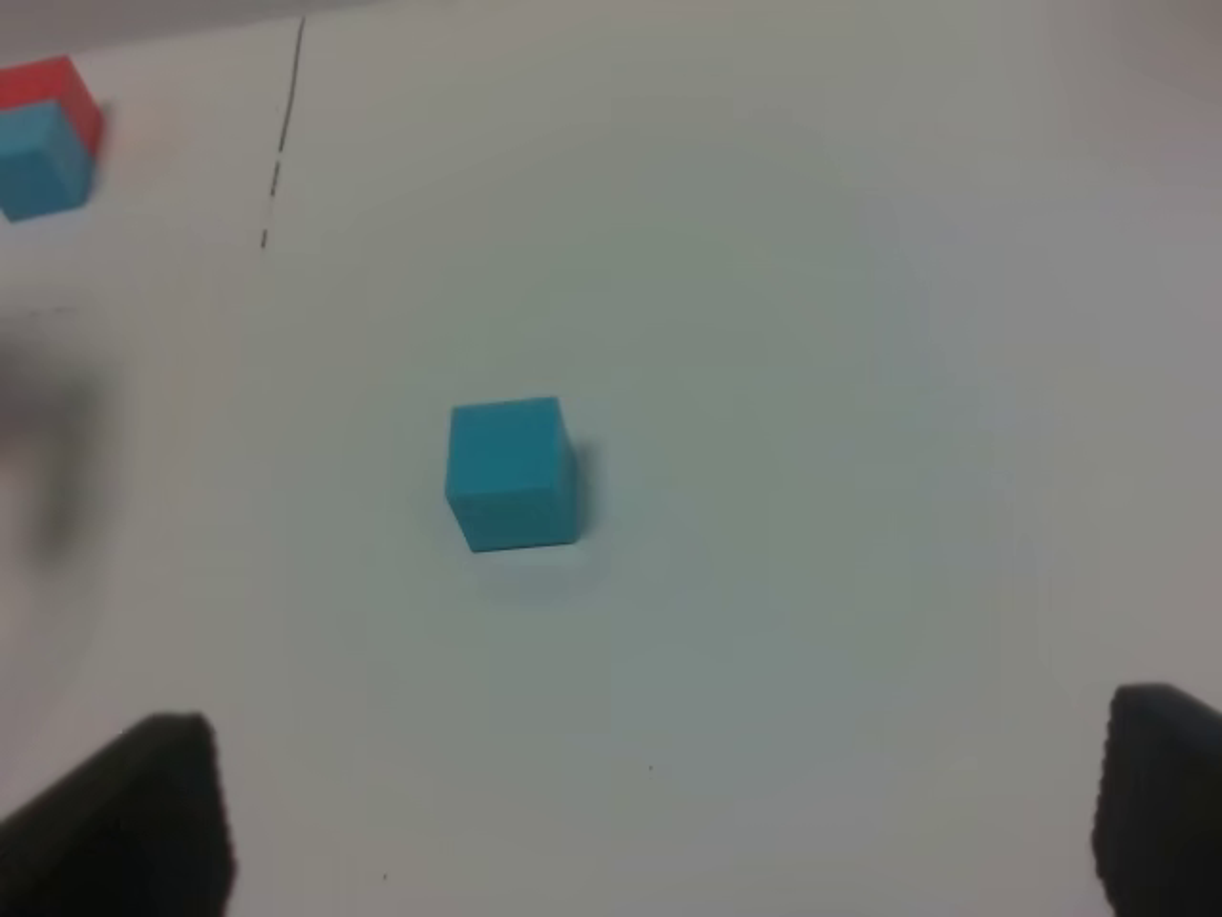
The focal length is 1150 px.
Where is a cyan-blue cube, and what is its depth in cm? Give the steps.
Pixel: (510, 472)
Edge pixels: (506, 402), (519, 548)
Span in pixels = √((519 − 506)² + (548 − 402)²) = 147 px
True span ≈ 5.5 cm
Distance = focal length × true span ÷ span in pixels = 1150 × 5.5 ÷ 147 = 43.0 cm
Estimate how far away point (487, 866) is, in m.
0.358
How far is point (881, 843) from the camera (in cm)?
34.6
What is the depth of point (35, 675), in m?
0.426
